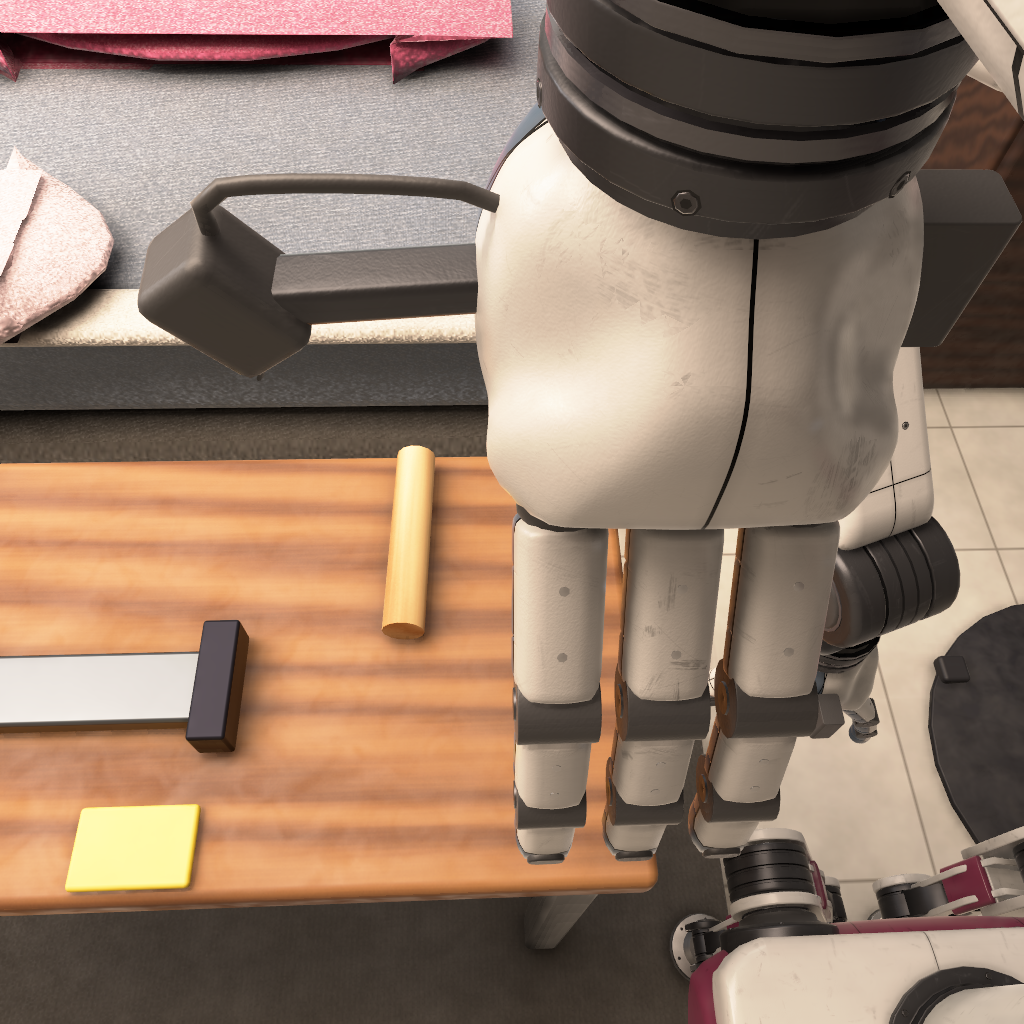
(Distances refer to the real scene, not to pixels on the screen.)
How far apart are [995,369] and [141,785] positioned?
1.864 m

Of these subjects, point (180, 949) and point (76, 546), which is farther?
point (180, 949)

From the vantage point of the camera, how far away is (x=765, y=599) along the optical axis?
0.560 ft

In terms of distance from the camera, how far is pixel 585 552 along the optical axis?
0.538ft

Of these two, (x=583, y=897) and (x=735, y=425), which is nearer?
(x=735, y=425)

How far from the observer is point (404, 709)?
2.340 ft

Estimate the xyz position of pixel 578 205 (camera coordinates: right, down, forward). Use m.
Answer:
(0.010, -0.045, 0.128)

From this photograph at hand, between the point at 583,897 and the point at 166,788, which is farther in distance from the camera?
the point at 583,897

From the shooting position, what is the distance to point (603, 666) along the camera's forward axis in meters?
0.738

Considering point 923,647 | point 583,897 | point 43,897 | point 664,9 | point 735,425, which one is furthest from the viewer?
point 923,647

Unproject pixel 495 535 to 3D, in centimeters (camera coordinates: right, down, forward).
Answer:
(-1.5, 2.2, 80.2)

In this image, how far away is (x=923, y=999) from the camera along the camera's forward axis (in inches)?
31.59

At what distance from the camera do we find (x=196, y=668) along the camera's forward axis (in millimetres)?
688

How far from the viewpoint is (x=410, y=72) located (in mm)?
1563

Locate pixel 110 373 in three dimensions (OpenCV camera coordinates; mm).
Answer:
(-644, -222, 1384)

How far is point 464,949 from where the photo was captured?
130.6cm

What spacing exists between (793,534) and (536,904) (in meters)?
0.978

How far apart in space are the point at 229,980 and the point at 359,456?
837 mm

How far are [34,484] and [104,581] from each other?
0.444ft

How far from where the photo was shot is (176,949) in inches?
50.98

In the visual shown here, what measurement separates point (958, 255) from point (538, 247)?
0.249ft

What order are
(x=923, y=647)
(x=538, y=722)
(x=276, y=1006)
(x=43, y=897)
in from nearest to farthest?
(x=538, y=722) < (x=43, y=897) < (x=276, y=1006) < (x=923, y=647)

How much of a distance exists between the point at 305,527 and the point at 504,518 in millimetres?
185
